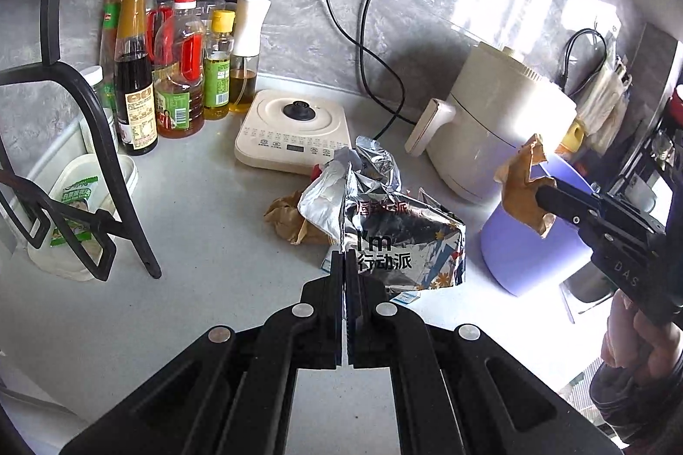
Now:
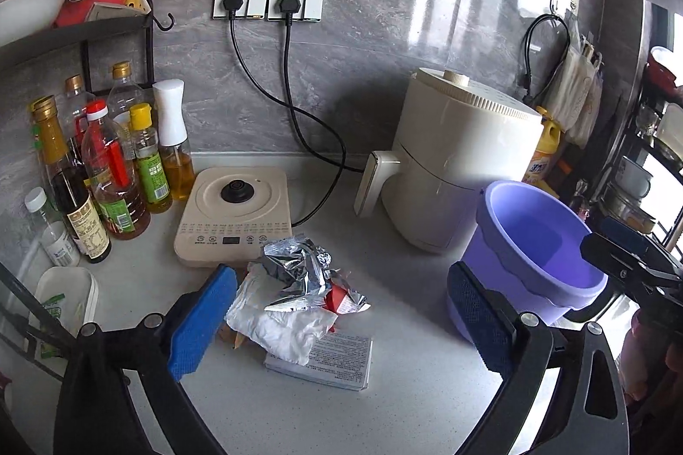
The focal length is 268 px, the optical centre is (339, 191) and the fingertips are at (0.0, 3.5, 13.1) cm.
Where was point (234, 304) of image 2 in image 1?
[309, 193]
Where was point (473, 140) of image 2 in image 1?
[522, 105]
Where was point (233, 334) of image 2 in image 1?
[296, 228]
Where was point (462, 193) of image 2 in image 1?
[505, 149]
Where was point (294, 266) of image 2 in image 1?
[379, 161]
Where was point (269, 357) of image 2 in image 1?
[332, 253]
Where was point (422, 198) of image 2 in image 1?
[469, 148]
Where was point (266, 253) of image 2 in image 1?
[355, 145]
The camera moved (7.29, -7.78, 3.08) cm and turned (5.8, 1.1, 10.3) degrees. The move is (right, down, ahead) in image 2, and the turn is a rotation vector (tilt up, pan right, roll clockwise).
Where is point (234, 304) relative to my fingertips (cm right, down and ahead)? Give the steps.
Match in image 1: (309, 193)
Lens distortion: too large to triangulate
Depth ≈ 22.2 cm
Right of the camera ≈ -9.9 cm
Down from the camera ≈ 10.7 cm
From the fingertips = (right, down, depth) − fingertips = (-9.9, 10.7, 22.2) − (0.0, 3.5, 13.1) = (-9.9, 7.2, 9.1) cm
If I closed now, would that point be between the fingertips? no
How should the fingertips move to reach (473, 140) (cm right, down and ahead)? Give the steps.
Match in image 1: (522, 105)
Lens distortion: too large to triangulate
Depth ≈ 29.5 cm
Right of the camera ≈ 16.3 cm
Down from the camera ≈ -6.3 cm
From the fingertips = (right, down, depth) − fingertips = (16.3, -6.3, 29.5) − (0.0, 3.5, 13.1) = (16.3, -9.8, 16.4) cm
If I closed now, would that point be between the fingertips? no
